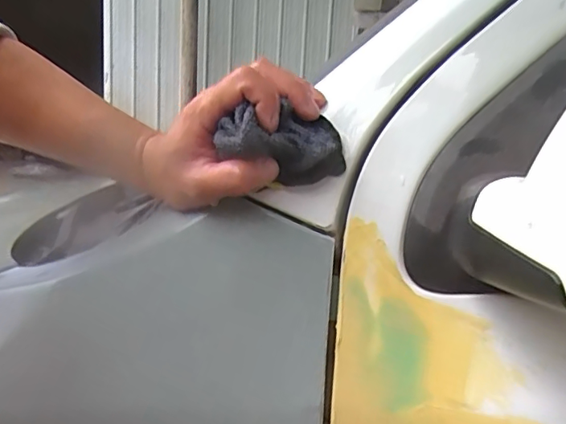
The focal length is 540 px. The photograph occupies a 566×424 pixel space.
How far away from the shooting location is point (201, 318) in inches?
14.38

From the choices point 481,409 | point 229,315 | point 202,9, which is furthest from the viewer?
point 202,9

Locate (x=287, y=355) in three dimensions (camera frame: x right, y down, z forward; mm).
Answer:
(3, 92, 346)

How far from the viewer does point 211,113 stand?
0.335 m

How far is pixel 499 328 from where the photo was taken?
331mm

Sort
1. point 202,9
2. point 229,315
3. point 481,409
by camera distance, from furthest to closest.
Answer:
point 202,9 > point 229,315 > point 481,409

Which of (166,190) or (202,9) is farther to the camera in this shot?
(202,9)

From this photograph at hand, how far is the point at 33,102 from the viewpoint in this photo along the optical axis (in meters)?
0.377

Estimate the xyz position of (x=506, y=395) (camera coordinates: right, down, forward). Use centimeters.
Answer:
(13.5, 11.0, 32.4)

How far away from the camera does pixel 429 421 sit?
32.4 centimetres

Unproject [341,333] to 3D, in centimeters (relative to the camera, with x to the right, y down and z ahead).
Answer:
(3.7, 7.7, 34.0)

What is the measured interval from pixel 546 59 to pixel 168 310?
11.72 inches

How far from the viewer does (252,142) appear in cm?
32.3

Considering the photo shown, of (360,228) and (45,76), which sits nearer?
(360,228)

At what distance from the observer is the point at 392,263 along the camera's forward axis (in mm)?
344

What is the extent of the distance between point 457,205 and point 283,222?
0.111 meters

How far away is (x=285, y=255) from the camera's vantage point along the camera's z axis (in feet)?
1.162

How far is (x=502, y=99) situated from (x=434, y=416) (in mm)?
201

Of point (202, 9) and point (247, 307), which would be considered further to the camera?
point (202, 9)

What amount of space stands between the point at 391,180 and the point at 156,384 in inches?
8.16

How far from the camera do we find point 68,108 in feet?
1.247

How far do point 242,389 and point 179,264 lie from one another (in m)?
0.095

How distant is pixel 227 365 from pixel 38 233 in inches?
14.62
